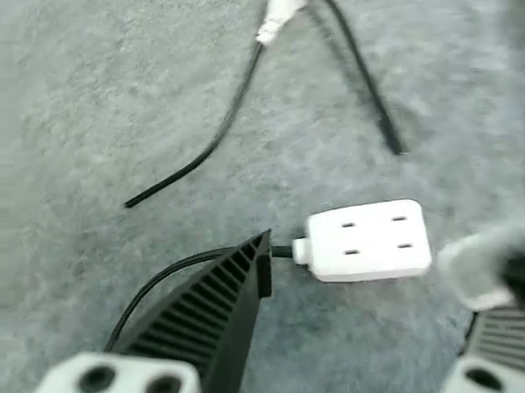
Q1. Looking at the white outlet block, how wide is it?
A1. 1.3 inches

Q2. Find the distance between the white outlet block and the camera.
(a) 10.7 inches
(b) 6.8 inches
A2. b

Q3. Guess the length of the white outlet block.
(a) 0.6 inches
(b) 2.3 inches
(c) 1.1 inches
(d) 4.6 inches
A3. b

